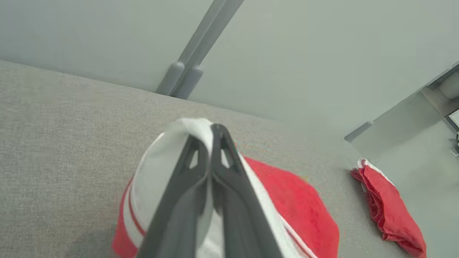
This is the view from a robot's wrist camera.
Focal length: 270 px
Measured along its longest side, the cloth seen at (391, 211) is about two hundred one millimetres.
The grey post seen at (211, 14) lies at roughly six hundred fifty-five millimetres from the camera.
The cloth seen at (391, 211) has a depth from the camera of four hundred eighty-three millimetres.
